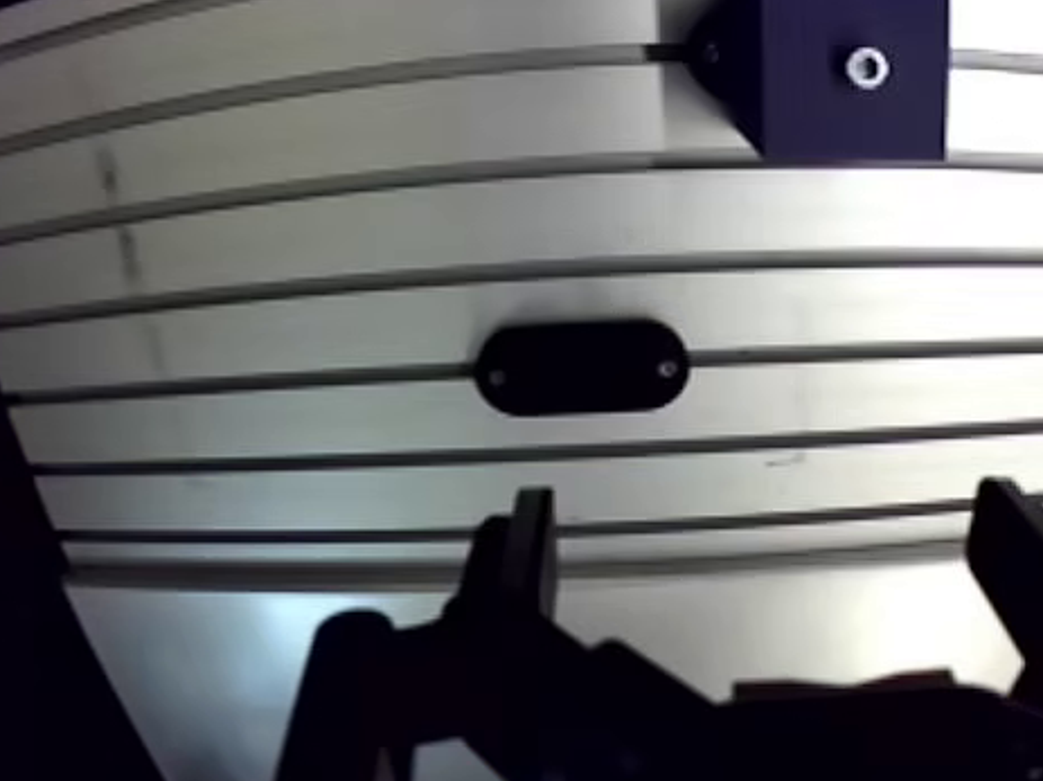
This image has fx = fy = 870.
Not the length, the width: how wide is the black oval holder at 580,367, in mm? 45 mm
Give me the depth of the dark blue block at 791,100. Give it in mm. 302 mm
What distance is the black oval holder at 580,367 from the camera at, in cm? 41.6 cm
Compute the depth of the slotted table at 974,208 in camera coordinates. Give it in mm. 390 mm
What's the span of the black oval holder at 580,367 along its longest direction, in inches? 4.2 in
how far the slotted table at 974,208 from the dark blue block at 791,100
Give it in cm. 14.2 cm
